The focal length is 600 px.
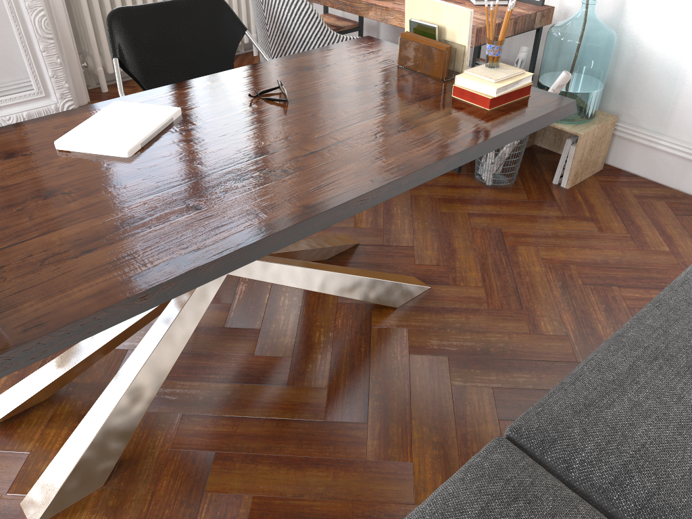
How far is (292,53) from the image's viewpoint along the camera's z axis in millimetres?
2997

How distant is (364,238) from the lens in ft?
8.75

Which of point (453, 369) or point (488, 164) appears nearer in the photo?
point (453, 369)

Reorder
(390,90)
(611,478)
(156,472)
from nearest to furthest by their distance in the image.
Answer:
1. (611,478)
2. (156,472)
3. (390,90)

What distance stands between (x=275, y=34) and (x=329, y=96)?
1201 mm

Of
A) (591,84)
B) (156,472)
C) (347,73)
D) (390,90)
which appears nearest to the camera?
(156,472)

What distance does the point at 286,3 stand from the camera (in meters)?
2.84

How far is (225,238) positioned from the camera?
1.30 m

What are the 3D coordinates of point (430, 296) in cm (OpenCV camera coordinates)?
(33, 9, 234)

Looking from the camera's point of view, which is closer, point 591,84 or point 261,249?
point 261,249

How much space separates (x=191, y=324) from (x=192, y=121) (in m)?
0.62

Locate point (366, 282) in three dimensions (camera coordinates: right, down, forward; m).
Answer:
(0.08, 0.04, 2.21)

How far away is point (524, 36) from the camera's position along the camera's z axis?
3381 mm

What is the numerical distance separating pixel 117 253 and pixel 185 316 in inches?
23.3

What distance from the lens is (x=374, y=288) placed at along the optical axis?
2222 millimetres

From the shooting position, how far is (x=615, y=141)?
10.5 feet

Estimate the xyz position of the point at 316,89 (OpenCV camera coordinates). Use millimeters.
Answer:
(-100, -623, 2038)

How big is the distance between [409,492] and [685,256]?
172 cm

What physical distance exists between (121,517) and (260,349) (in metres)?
0.70

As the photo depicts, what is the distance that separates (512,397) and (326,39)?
194cm

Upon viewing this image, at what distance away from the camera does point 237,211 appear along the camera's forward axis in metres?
1.39

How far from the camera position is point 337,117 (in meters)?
1.84

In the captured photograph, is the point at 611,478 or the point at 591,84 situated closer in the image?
the point at 611,478
